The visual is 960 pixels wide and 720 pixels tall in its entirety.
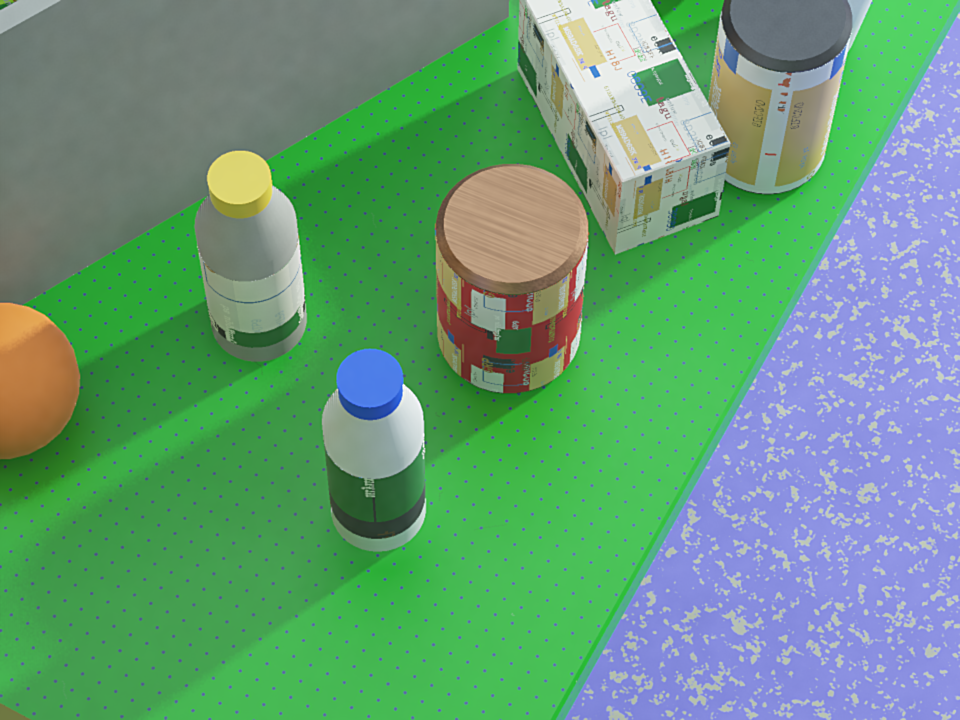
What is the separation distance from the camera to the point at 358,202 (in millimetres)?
1401

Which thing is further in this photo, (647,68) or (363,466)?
(647,68)

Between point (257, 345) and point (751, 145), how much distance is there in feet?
0.906

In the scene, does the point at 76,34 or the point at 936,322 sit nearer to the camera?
the point at 76,34

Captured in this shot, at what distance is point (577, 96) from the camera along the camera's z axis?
1.348m

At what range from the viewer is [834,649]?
215.1cm

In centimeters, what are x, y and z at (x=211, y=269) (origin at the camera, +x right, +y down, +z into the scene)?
(-13.2, -4.4, 128.6)

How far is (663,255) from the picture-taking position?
54.60 inches

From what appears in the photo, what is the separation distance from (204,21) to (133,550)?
264 millimetres

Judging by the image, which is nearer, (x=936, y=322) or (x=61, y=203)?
(x=61, y=203)

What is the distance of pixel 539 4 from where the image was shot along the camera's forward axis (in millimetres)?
1375

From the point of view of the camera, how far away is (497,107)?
1.431 metres

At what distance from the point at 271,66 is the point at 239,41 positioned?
0.128 ft

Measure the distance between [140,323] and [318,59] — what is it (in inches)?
6.54

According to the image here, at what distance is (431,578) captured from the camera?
1.297 metres

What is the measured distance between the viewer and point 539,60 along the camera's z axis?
139.2cm

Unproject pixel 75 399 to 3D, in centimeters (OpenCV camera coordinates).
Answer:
(-20.1, 2.0, 130.6)
